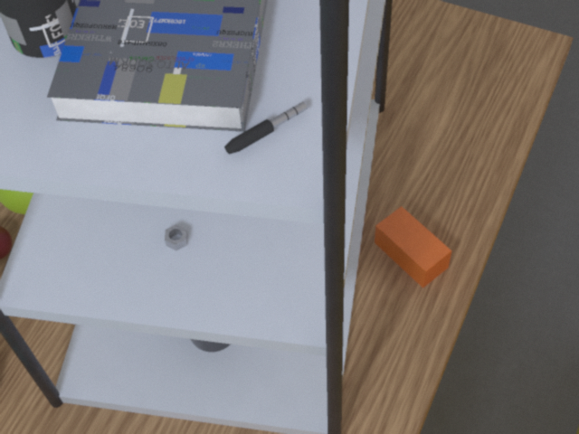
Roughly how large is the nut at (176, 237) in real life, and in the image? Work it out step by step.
True size ≈ 2.3 cm
Endpoints: (176, 224), (176, 250)
Size in the image = 250 − 224 = 26 px
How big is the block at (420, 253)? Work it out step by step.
True size ≈ 8.9 cm
Endpoints: (383, 219), (441, 273)
Size in the image = √((441 − 383)² + (273 − 219)²) = 79 px
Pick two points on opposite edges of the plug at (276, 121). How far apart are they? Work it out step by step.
True size ≈ 6.6 cm
Endpoints: (225, 150), (307, 104)
Size in the image = √((307 − 225)² + (150 − 104)²) = 94 px
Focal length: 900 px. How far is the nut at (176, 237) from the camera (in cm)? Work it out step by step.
Depth = focal length × true size / size in the image = 900 × 2.3 / 26 = 79.6 cm
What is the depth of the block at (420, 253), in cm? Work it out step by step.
Depth = focal length × true size / size in the image = 900 × 8.9 / 79 = 101.4 cm
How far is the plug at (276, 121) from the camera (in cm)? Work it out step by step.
Depth = focal length × true size / size in the image = 900 × 6.6 / 94 = 63.2 cm
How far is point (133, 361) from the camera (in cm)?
97.1
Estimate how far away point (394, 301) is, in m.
1.02
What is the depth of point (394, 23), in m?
1.26
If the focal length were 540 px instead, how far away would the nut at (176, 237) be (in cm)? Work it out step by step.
Depth = focal length × true size / size in the image = 540 × 2.3 / 26 = 47.8 cm
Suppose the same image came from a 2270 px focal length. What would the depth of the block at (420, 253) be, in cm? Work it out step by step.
Depth = focal length × true size / size in the image = 2270 × 8.9 / 79 = 255.7 cm
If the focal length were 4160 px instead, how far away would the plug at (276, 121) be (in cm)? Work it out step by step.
Depth = focal length × true size / size in the image = 4160 × 6.6 / 94 = 292.1 cm
